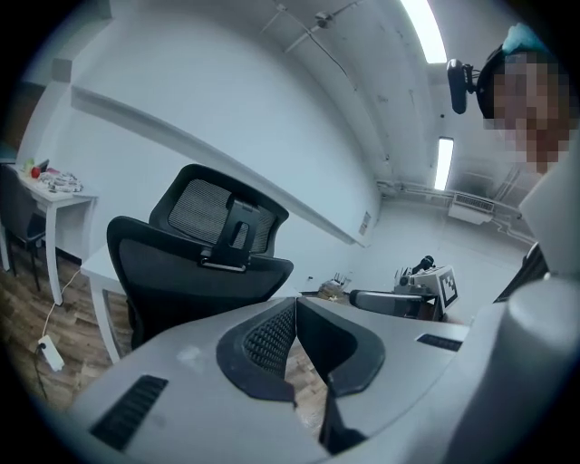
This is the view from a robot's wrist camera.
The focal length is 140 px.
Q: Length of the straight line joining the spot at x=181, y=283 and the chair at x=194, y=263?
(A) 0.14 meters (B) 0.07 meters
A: (B)
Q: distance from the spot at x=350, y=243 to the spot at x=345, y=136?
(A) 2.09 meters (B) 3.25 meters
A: (A)
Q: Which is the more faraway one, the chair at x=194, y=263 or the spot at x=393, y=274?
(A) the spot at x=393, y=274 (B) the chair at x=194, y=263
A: (A)
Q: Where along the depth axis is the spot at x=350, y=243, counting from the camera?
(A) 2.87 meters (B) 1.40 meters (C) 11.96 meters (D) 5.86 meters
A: (A)
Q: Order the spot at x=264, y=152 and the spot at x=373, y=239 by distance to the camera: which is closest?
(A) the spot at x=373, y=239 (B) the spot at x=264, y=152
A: (B)
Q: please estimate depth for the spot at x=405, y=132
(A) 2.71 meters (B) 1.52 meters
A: (B)
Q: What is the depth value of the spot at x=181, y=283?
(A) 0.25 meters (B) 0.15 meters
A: (A)
